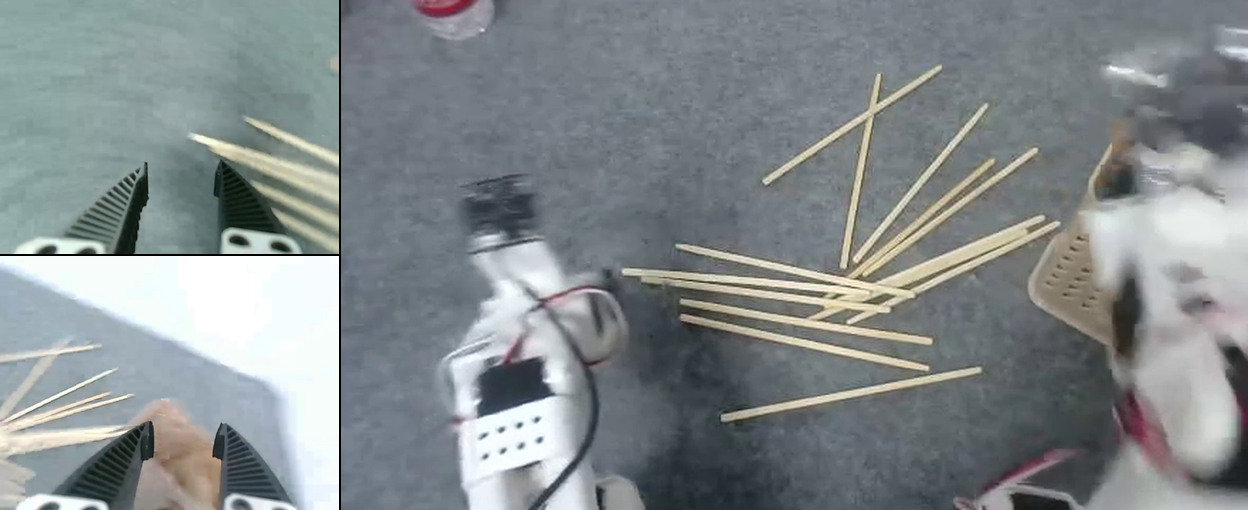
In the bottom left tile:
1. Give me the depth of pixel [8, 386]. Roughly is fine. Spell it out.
thirty-four centimetres
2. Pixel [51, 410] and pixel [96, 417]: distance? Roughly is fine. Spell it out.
six centimetres
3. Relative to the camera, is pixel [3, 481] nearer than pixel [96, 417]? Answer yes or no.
yes
